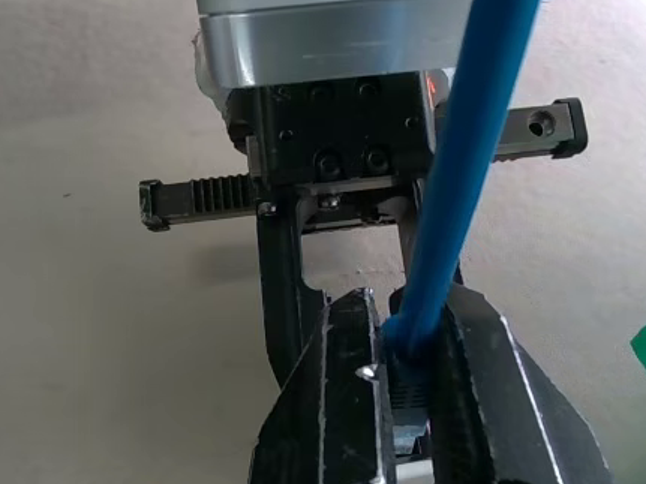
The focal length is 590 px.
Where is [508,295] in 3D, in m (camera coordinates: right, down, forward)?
(0.055, 0.016, 0.173)

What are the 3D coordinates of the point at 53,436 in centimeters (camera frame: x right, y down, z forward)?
(-6.7, 4.8, 14.8)

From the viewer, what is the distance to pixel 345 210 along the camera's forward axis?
148 millimetres

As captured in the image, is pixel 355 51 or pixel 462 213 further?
pixel 355 51

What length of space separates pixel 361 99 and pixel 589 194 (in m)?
0.111

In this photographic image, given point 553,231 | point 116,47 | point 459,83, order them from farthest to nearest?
point 116,47, point 553,231, point 459,83

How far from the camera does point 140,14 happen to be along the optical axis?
0.823 ft

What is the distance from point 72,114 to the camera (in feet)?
0.712

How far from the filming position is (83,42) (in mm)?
241

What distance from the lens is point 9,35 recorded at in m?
0.245

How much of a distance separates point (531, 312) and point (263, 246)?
8.3 cm

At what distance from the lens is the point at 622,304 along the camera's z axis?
6.70 inches

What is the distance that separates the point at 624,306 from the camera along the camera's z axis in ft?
0.557

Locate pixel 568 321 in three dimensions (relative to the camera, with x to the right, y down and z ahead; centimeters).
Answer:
(7.0, 2.3, 16.7)

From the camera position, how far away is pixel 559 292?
0.173 metres

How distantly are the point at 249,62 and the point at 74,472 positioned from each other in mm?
105

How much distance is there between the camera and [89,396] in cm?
15.3

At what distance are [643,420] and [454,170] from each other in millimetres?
122

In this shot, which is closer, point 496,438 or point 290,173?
point 496,438

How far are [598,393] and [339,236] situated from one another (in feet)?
0.281

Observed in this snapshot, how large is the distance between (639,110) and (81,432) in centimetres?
21.3

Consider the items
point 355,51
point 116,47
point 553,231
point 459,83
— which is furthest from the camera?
point 116,47

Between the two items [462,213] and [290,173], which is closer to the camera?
[462,213]
